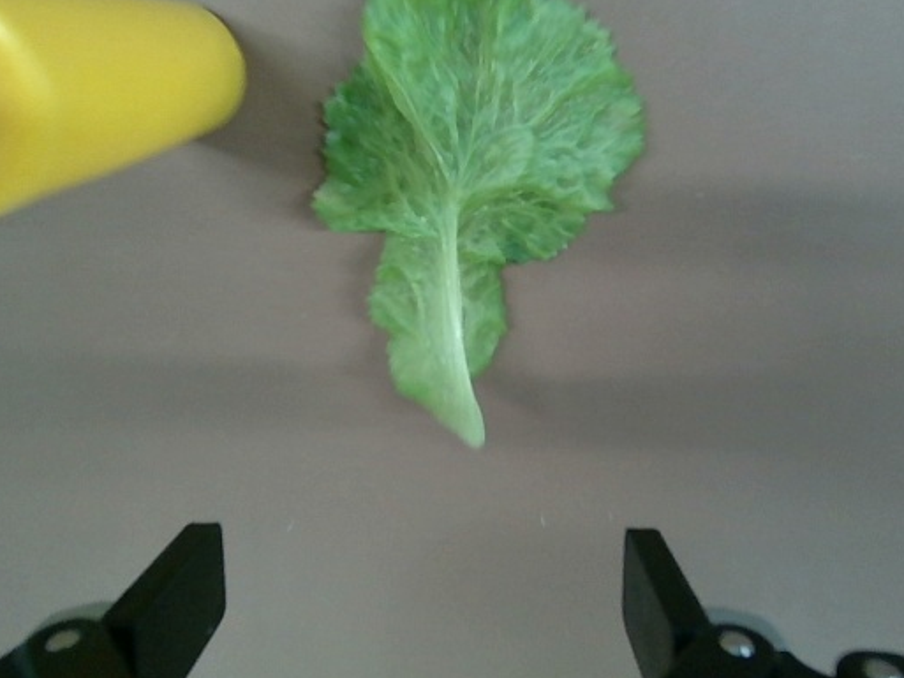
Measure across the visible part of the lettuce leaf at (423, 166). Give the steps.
Physical span ≈ 10.6 cm
Opposite edges: (325, 113), (565, 244)
Span in the image = √((565 - 325)² + (244 - 113)²) = 273 px
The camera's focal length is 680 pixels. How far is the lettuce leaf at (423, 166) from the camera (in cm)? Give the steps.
Depth = focal length · physical span / span in the image = 680 · 10.6 / 273 = 26.4 cm
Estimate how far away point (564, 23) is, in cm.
24.4
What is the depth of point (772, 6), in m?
0.250
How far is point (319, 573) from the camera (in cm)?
33.7
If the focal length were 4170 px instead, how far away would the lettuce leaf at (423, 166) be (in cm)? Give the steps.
Depth = focal length · physical span / span in the image = 4170 · 10.6 / 273 = 161.9 cm
